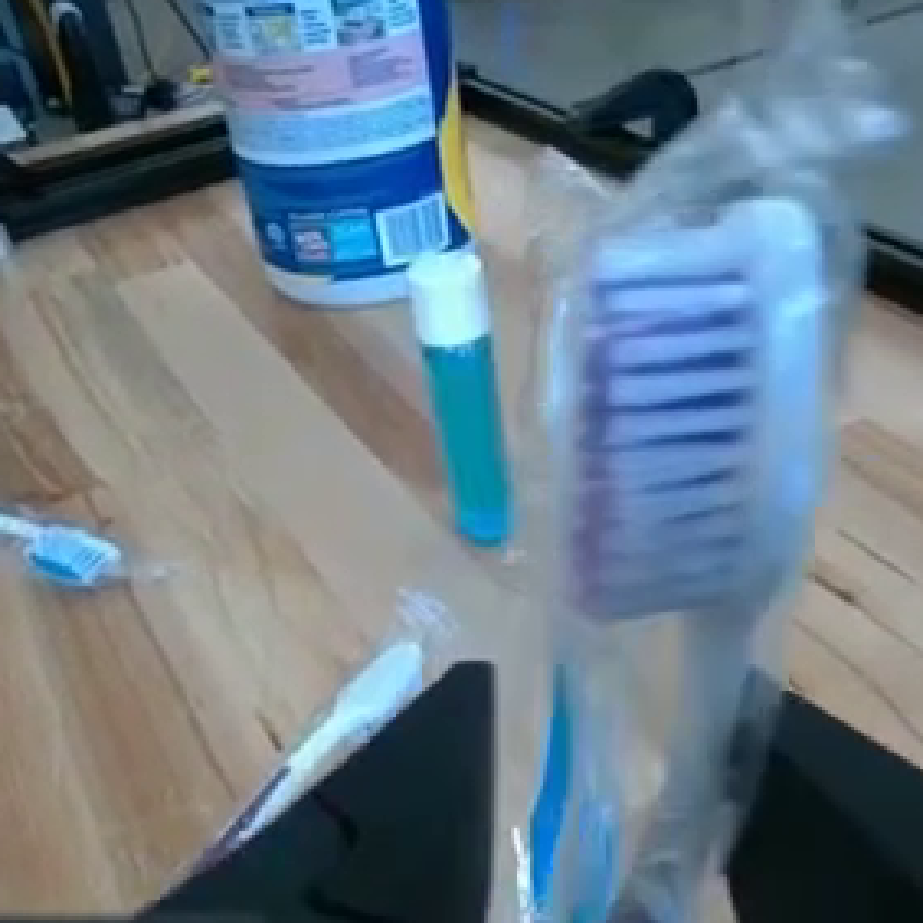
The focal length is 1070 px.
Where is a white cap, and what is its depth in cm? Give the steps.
Pixel: (446, 276)
Edges: (442, 255), (454, 345)
Span in pixels = sqrt((454 - 442)^2 + (345 - 255)^2) = 91 px
Real span ≈ 2.6 cm
Depth = focal length * real span / span in pixels = 1070 * 2.6 / 91 = 30.6 cm
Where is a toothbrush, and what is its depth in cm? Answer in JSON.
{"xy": [76, 558], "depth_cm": 36.1}
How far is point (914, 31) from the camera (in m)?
3.73
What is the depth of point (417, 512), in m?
0.37
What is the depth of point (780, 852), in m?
0.08
